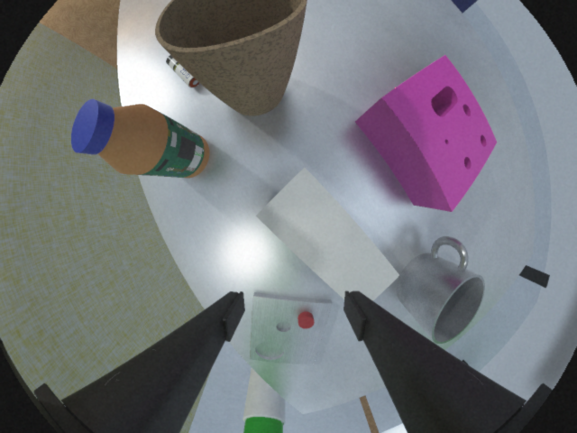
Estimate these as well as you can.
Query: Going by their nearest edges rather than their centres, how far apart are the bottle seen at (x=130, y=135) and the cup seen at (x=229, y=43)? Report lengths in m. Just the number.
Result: 0.034
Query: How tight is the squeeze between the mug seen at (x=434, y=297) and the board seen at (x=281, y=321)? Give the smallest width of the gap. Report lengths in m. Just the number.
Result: 0.091
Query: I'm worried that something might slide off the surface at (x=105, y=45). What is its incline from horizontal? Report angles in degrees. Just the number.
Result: 90
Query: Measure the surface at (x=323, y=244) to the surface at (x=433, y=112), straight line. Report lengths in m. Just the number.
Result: 0.157
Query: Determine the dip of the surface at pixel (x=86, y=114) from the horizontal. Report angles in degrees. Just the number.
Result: 0
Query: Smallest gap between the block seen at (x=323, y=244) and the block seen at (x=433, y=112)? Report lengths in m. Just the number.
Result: 0.079
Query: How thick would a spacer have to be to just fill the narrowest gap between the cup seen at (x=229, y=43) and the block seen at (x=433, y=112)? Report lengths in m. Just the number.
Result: 0.074
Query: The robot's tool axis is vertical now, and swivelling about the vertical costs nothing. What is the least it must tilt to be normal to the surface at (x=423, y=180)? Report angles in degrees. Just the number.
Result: 90
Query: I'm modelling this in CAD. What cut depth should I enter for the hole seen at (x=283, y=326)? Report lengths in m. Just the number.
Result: 0.006
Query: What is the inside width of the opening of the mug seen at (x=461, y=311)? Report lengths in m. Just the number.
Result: 0.081
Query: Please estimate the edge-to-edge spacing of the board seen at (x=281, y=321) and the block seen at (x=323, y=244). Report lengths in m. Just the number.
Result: 0.025
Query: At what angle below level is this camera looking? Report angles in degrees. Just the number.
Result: 82
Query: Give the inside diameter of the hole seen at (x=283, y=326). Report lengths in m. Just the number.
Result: 0.018
